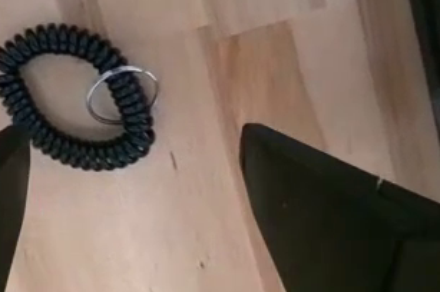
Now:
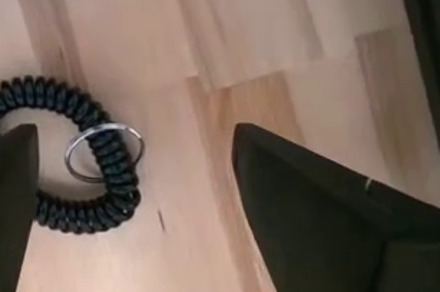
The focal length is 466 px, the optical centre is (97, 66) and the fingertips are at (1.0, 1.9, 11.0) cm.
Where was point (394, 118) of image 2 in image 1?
[388, 60]
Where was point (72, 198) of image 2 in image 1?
[92, 138]
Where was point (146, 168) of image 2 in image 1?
[160, 109]
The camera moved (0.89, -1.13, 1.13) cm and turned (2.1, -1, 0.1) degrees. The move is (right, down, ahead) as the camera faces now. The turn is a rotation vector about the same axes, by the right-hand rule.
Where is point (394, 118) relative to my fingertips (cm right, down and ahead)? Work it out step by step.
In image 1: (388, 60)
Lens distortion: small
With the camera's turn undone = (388, 60) rotated by (-2.1, 1, -0.1) degrees = (399, 77)
Shift in y = 77 − 118 = -41 px
Pixels from centre = 77 − 66 = 11 px
Depth = (focal length × move down − pixels from centre × move ahead) / shift = (466 × (-1.13) − 11 × 1.13) / (-41) = (-526.58 − 12.43) / (-41) = -539.01 / (-41) = 13.1 cm
Right of the camera ≈ 8.5 cm
Down from the camera ≈ 1.5 cm
Offset = (right, down, depth) − fingertips = (8.5, 1.5, 13.1) − (1.0, 1.9, 11.0) = (7.5, -0.4, 2.1) cm
Would the fingertips close on that exact spot? no
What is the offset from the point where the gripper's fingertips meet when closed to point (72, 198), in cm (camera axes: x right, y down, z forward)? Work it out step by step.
In image 1: (92, 138)
Lens distortion: small
With the camera's turn undone = (92, 138) rotated by (-2.1, 1, -0.1) degrees = (100, 156)
Shift in y = 156 − 198 = -42 px
Pixels from centre = 156 − 66 = 90 px
Depth = (focal length × move down − pixels from centre × move ahead) / shift = (466 × (-1.13) − 90 × 1.13) / (-42) = (-526.58 − 101.7) / (-42) = -628.28 / (-42) = 15.0 cm
Right of the camera = (x − centre x) × depth / focal length = (72 − 97) × 15.0 / 466 = -0.8 cm
Down from the camera = (y − centre y) × depth / focal length = (198 − 66) × 15.0 / 466 = 4.2 cm
Offset = (right, down, depth) − fingertips = (-0.8, 4.2, 15.0) − (1.0, 1.9, 11.0) = (-1.8, 2.3, 4.0) cm
Would the fingertips close on that exact spot? no
